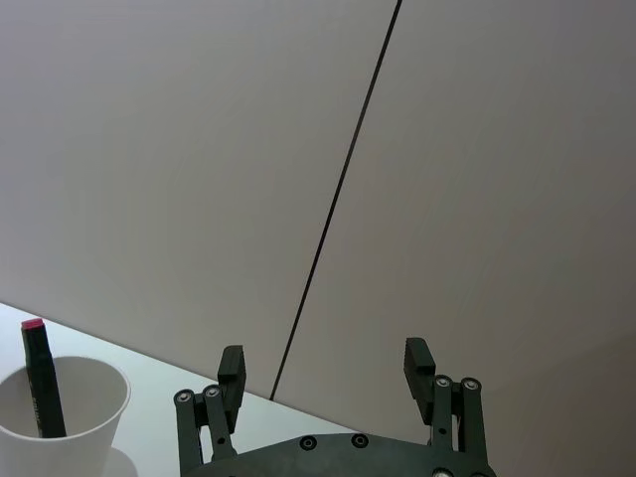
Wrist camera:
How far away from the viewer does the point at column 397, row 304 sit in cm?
I'd say 44.8 cm.
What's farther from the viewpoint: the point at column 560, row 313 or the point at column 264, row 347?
I think the point at column 264, row 347.
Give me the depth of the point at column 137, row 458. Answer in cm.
About 38.5 cm.
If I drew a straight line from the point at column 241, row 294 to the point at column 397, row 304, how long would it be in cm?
roughly 18.6 cm
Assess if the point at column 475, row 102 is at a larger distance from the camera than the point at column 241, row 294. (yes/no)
No.
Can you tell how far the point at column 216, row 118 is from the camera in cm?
The camera is 42.2 cm from the point at column 216, row 118.
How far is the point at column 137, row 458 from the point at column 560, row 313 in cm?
The distance is about 46.4 cm.
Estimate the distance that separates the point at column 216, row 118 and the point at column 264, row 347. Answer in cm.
Around 27.9 cm.
